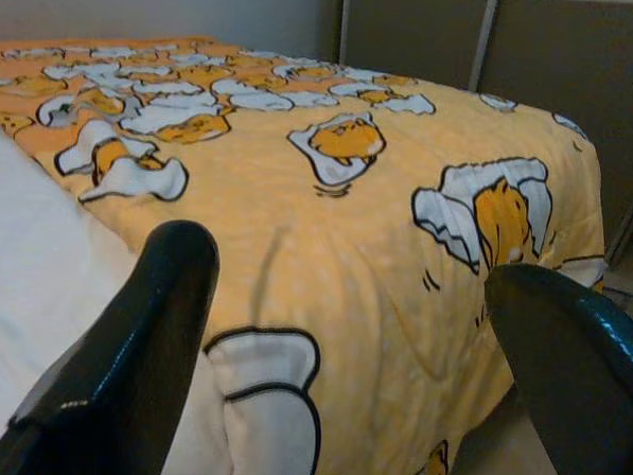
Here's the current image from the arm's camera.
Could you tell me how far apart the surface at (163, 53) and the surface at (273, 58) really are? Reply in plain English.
The real-world distance between the surface at (163, 53) and the surface at (273, 58) is approximately 30 cm.
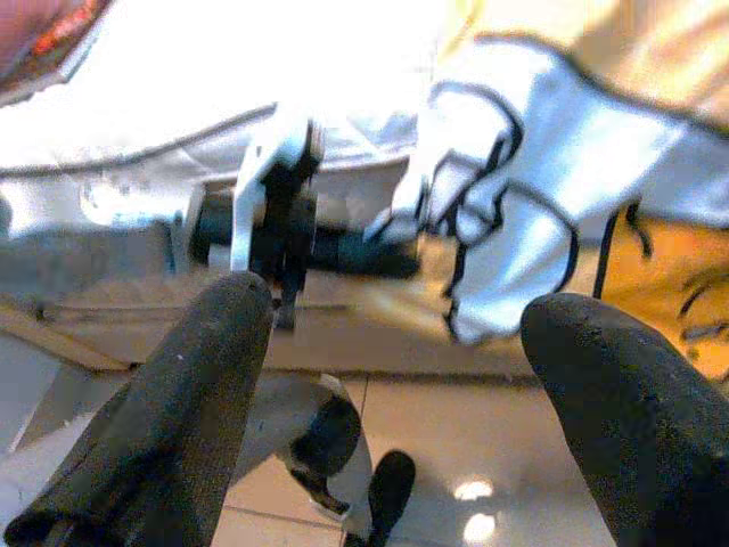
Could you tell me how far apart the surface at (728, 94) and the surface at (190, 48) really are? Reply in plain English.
The real-world distance between the surface at (728, 94) and the surface at (190, 48) is approximately 47 cm.
